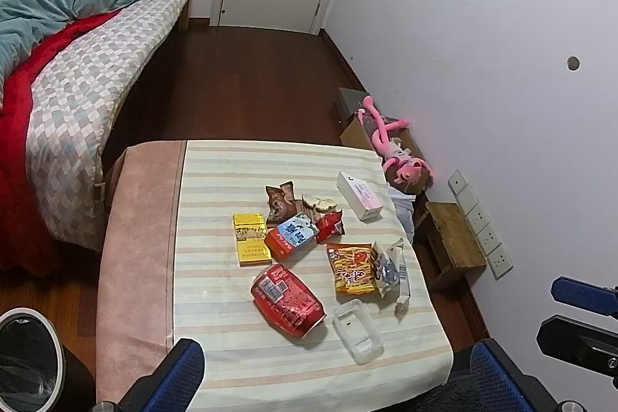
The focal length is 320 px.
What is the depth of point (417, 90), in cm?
135.9
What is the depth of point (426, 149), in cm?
134.2
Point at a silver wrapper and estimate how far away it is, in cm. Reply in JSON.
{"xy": [390, 272], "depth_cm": 53.4}
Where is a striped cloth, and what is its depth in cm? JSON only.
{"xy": [281, 380], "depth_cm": 44.1}
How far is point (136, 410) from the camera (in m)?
0.067
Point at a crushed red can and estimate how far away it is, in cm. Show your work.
Position in the image: (287, 301)
Edges: (262, 273), (309, 330)
Size in the image = √((309 − 262)² + (330 − 273)²) = 74 px
Real size ≈ 10.7 cm
Depth = focal length × real size / size in the image = 320 × 10.7 / 74 = 46.3 cm
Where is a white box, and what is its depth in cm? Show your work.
Position in the image: (361, 196)
Edges: (345, 172), (377, 219)
Size in the image = √((377 − 345)² + (219 − 172)²) = 57 px
Real size ≈ 12.1 cm
Depth = focal length × real size / size in the image = 320 × 12.1 / 57 = 67.9 cm
